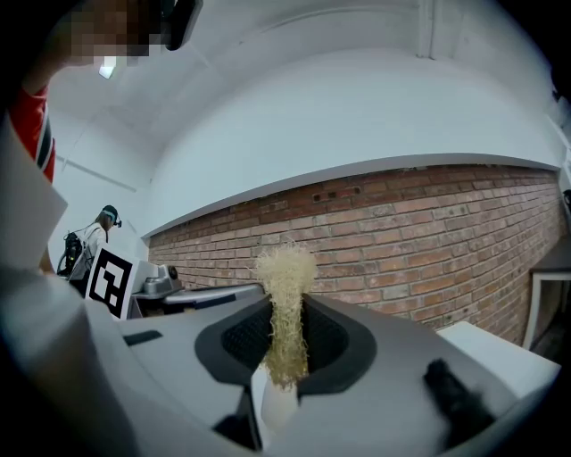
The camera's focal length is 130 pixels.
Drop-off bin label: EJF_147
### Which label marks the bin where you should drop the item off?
The drop-off bin is labelled EJF_147.

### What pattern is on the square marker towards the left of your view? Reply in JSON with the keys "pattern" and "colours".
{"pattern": "blocky fiducial marker", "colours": ["black", "white"]}

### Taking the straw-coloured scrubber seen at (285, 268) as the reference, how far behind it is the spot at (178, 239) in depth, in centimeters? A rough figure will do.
97 centimeters

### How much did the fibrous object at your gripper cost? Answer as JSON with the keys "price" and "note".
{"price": null, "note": "The price can't be told from the photo."}

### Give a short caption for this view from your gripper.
Gripper and pale fibrous object before a wall

